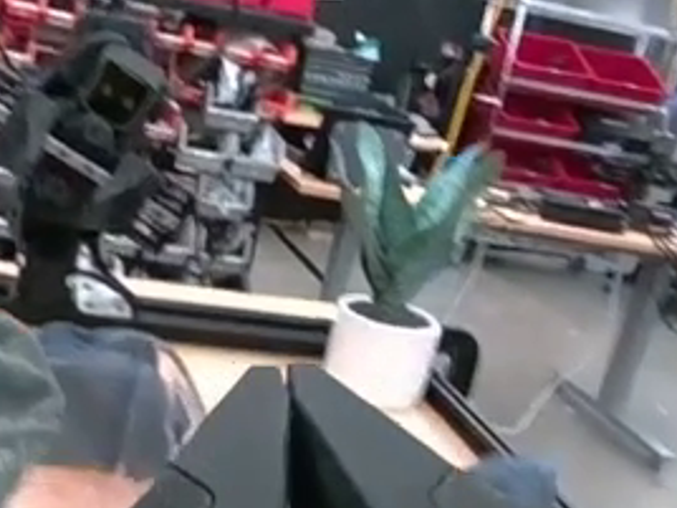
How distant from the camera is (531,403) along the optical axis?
329.9 centimetres

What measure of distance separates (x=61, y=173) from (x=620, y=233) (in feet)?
7.763

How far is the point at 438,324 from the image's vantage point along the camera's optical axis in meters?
0.790

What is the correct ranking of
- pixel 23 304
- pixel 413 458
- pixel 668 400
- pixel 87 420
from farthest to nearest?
pixel 668 400 > pixel 23 304 > pixel 87 420 > pixel 413 458

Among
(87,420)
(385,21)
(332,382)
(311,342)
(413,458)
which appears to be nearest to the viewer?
(413,458)

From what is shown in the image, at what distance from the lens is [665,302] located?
10.055 ft

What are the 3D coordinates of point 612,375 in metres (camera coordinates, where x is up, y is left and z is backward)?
(-0.453, -0.995, -3.248)

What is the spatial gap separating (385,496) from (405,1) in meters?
4.976

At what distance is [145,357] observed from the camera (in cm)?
53.3

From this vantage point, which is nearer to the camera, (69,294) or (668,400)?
(69,294)

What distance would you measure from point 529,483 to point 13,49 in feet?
7.097

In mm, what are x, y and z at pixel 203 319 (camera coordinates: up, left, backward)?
(-67, 139, -820)

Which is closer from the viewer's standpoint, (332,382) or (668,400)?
(332,382)

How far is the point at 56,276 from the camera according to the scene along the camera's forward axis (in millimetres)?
720

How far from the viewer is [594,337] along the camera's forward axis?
4326 mm

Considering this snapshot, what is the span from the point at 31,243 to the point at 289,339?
27.7 centimetres

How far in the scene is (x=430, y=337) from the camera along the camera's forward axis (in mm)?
769

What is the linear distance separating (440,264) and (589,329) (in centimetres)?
386.5

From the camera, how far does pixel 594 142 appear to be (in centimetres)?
405.9

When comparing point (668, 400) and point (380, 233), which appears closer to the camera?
point (380, 233)

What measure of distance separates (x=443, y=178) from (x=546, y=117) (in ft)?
11.185

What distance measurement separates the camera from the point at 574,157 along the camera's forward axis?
402.7 cm

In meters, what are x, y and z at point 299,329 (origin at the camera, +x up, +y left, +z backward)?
(-0.078, 0.044, -0.850)
